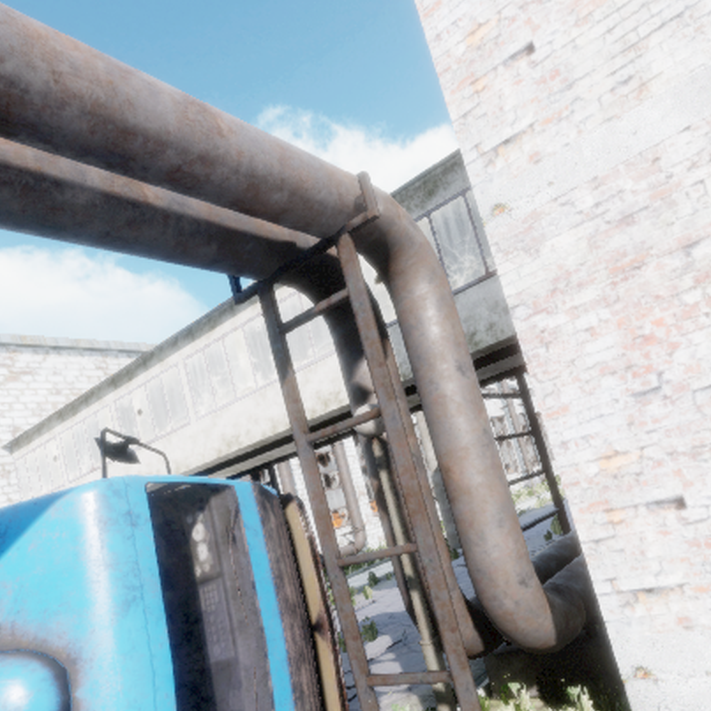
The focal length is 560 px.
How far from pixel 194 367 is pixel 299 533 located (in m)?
12.5

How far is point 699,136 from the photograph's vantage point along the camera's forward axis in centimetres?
359

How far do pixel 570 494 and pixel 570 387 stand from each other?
80 cm

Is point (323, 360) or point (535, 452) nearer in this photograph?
point (323, 360)

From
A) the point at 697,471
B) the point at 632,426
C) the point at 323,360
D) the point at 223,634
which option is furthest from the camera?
the point at 323,360

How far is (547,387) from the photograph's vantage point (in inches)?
163

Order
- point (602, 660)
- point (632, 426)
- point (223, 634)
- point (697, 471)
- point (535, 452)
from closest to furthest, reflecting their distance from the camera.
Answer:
point (697, 471) < point (632, 426) < point (223, 634) < point (602, 660) < point (535, 452)

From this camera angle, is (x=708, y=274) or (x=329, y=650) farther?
(x=329, y=650)

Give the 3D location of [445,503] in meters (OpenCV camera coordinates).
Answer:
(3.57, 5.87, 21.34)

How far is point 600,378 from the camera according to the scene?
3.88m

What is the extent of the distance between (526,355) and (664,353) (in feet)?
3.26

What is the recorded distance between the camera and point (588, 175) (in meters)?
4.04

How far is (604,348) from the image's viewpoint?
3.88 m

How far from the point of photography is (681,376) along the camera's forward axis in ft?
11.6

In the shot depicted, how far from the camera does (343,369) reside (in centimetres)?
590

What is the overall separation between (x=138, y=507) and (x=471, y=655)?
3.50 metres

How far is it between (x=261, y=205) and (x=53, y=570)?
2.88m

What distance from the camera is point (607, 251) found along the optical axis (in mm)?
3913

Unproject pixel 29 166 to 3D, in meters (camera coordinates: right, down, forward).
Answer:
(-1.88, -1.07, 3.73)

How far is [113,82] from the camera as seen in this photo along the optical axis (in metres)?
3.29

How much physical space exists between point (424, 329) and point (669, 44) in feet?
9.04

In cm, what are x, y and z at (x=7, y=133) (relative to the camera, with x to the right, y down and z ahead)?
(-167, -106, 314)

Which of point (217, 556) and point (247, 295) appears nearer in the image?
point (217, 556)
